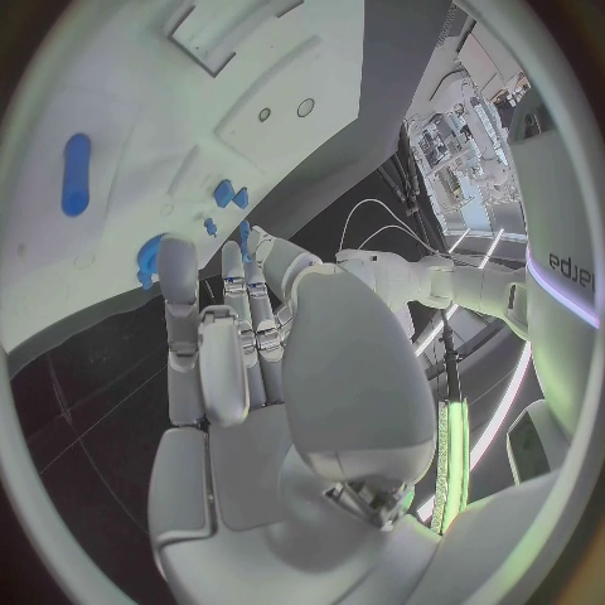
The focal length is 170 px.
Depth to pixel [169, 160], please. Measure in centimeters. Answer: The camera is 10.3 cm from pixel [169, 160].
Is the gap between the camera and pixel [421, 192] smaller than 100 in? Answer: yes
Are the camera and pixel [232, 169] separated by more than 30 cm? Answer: no
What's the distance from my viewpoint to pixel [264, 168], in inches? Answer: Approximately 7.9 in.
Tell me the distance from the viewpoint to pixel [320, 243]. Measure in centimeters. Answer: Maybe 70.3 cm.
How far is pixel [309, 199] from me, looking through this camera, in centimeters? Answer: Roughly 44.7 cm from the viewpoint.
